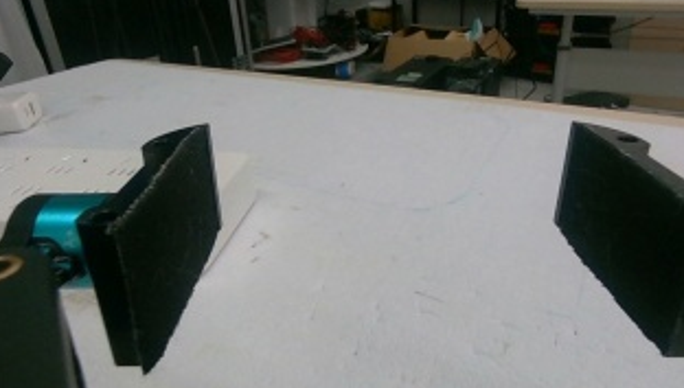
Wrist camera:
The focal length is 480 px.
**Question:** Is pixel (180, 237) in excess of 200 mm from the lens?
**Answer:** No.

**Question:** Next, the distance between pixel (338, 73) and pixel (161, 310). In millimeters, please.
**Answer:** 3064 mm.

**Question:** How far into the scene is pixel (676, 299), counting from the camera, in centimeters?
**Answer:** 7.8 cm.

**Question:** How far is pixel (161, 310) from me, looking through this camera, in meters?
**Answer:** 0.082 m.

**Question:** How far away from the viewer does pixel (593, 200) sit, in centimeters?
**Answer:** 10.1 cm.

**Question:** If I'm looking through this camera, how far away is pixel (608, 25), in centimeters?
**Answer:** 237.1 cm.

